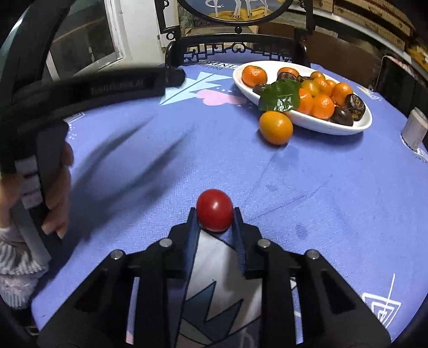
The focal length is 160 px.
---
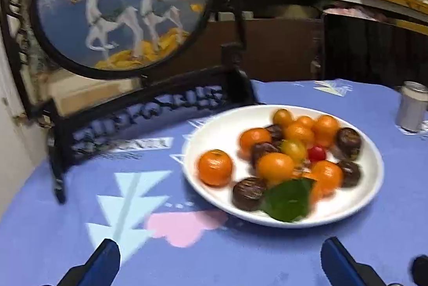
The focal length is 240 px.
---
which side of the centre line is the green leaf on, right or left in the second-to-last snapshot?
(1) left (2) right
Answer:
2
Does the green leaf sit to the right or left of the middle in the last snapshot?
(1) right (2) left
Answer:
1
